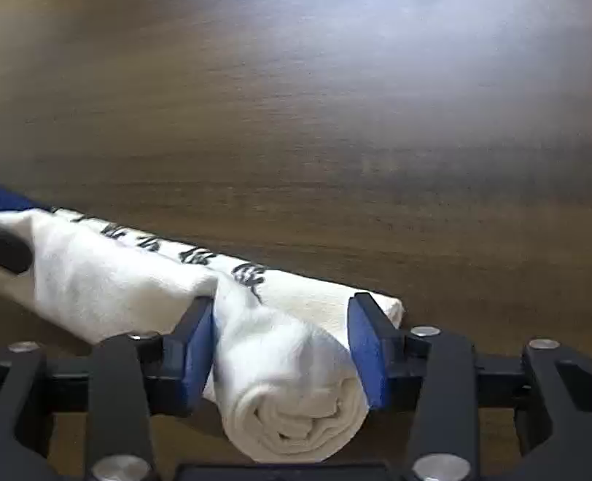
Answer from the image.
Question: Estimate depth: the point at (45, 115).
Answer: 0.375m

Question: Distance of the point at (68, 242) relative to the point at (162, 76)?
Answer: 0.135m

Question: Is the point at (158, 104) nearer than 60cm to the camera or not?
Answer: yes

